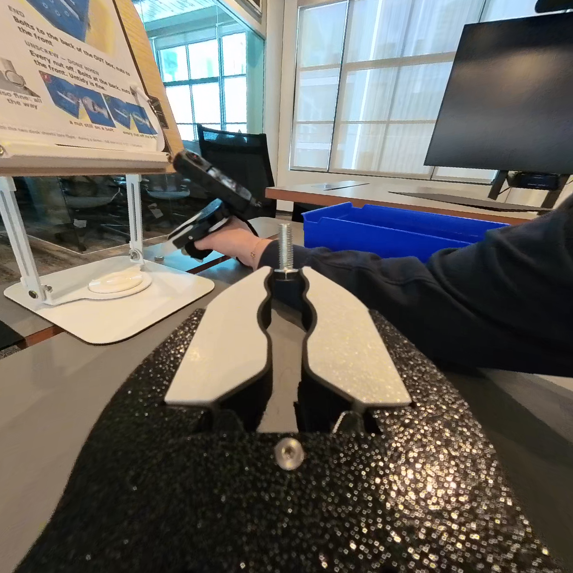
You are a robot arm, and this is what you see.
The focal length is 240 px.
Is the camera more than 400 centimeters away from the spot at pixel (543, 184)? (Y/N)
N
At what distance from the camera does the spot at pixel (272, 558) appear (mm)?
Its depth is about 38 millimeters.
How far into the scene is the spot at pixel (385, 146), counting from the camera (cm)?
It's about 354.3 centimeters away.
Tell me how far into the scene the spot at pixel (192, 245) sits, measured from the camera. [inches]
It's roughly 15.1 inches from the lens.
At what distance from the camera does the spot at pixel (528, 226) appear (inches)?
Its depth is about 7.2 inches.
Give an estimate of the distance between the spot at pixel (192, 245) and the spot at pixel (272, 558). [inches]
Somewhere around 15.4 inches.
